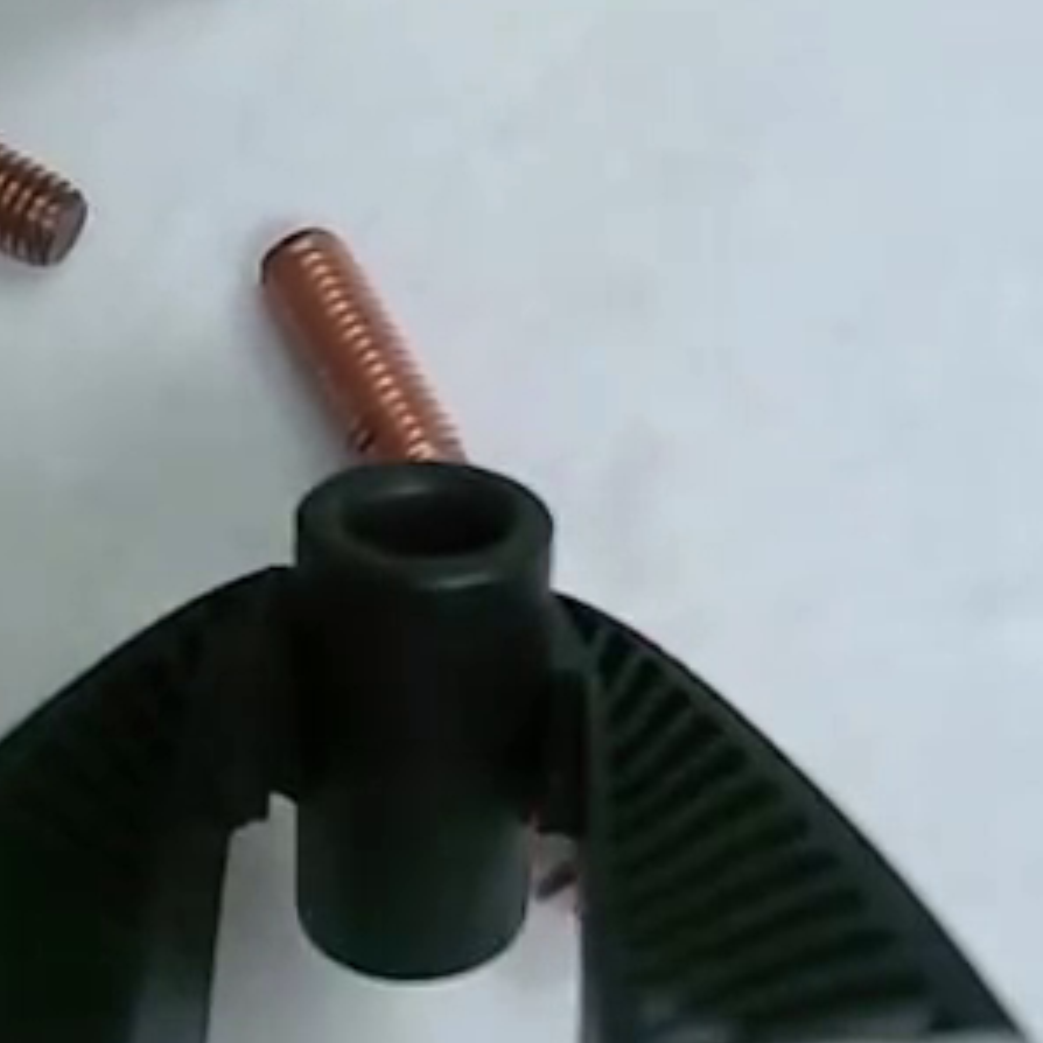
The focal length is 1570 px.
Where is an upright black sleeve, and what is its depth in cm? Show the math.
Position in the image: (421, 579)
Endpoints: (428, 978), (439, 464)
Apparent size = sqrt((439 - 428)^2 + (978 - 464)^2) = 514 px
Physical size: about 4.1 cm
Distance from the camera = focal length * physical size / apparent size = 1570 * 4.1 / 514 = 12.5 cm
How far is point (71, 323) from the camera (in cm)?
16.3
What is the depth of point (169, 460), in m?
0.160
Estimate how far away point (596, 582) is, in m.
0.157
